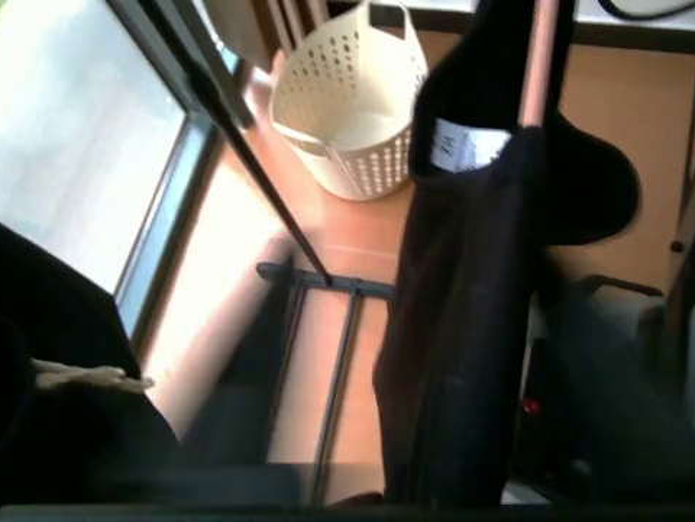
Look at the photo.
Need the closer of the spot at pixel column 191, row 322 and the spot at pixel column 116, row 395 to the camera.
The spot at pixel column 116, row 395, I think.
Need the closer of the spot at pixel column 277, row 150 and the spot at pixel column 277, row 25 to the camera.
The spot at pixel column 277, row 25, I think.
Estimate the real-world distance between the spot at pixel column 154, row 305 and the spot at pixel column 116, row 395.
I'd say 1.01 m.
